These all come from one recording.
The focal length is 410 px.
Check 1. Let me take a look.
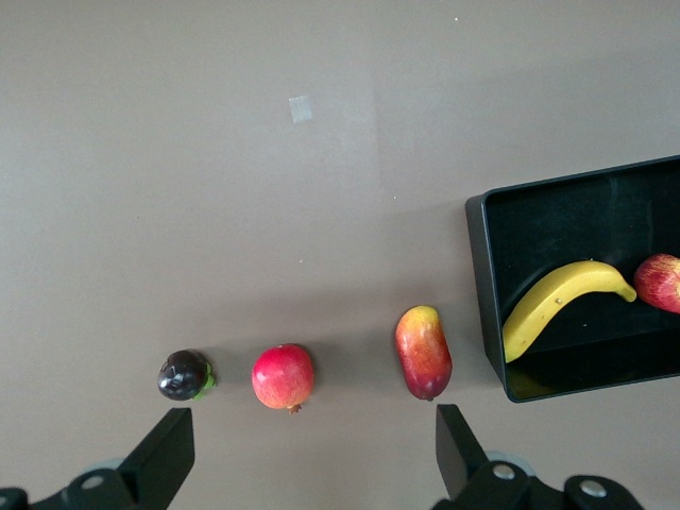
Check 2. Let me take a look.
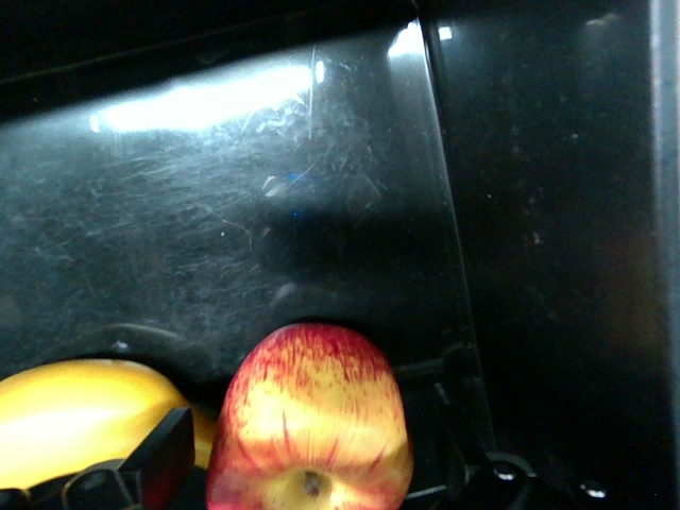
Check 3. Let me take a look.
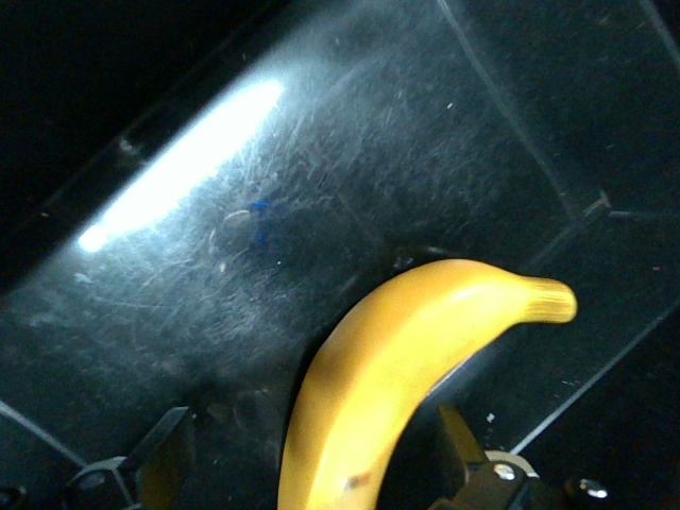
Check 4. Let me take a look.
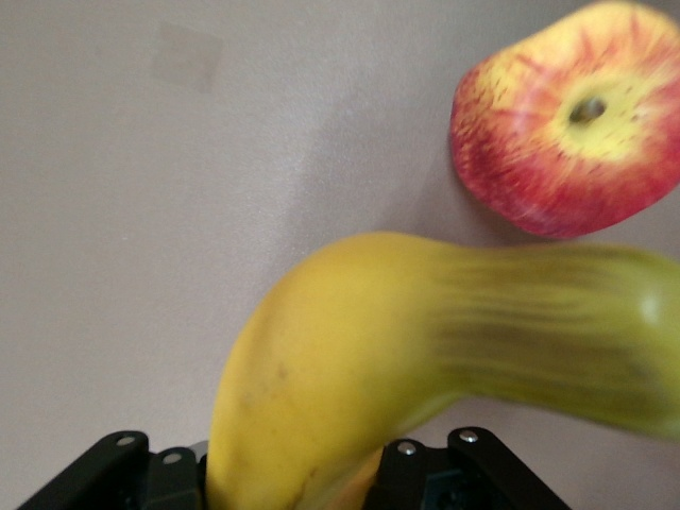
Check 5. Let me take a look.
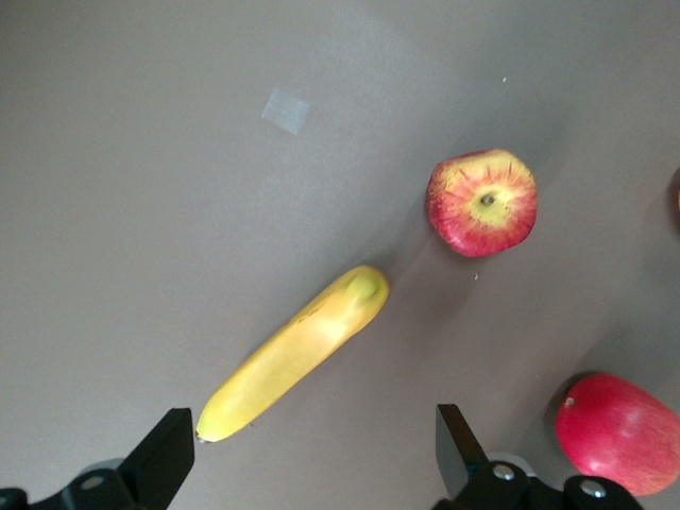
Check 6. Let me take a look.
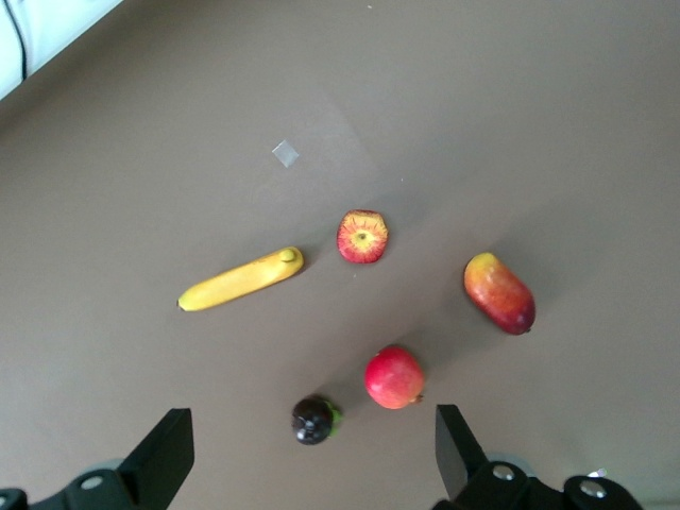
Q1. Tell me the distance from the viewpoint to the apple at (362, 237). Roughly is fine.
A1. I'd estimate 51 cm.

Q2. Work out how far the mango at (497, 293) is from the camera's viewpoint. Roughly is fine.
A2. Roughly 53 cm from the viewpoint.

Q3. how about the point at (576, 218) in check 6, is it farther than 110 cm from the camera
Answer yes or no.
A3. No.

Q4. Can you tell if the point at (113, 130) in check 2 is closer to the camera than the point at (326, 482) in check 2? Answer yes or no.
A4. No.

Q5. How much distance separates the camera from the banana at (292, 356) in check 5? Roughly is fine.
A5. I'd say 29 cm.

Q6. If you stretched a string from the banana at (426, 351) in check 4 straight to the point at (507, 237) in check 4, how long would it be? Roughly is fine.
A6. ~6 cm

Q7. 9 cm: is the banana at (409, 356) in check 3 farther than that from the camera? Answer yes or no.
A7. Yes.

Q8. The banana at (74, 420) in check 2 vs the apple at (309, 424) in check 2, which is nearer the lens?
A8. The apple is closer to the camera.

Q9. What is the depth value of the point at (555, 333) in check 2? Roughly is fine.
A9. Somewhere near 12 cm.

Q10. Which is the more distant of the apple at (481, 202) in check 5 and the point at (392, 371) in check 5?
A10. Probably the point at (392, 371) in check 5.

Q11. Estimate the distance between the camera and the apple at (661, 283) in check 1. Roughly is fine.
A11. That's 48 cm.

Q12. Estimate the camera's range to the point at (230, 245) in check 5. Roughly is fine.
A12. About 32 cm from the camera.

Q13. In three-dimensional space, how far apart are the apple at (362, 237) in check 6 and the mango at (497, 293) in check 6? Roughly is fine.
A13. ~19 cm

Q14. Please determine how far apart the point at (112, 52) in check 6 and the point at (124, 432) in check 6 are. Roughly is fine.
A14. About 54 cm apart.

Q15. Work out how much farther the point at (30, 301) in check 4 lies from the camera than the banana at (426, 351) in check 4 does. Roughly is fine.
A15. Around 4 cm deeper.

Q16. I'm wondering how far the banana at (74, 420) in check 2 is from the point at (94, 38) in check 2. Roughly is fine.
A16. Roughly 13 cm.

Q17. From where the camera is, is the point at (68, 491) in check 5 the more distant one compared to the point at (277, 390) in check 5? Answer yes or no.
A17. No.

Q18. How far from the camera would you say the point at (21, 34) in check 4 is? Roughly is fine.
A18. Roughly 18 cm from the viewpoint.

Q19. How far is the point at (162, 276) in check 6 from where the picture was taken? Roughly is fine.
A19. It's about 58 cm away.

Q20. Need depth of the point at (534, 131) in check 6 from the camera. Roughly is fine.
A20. Estimated at 54 cm.

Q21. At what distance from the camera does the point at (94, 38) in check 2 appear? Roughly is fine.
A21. It's roughly 14 cm from the lens.

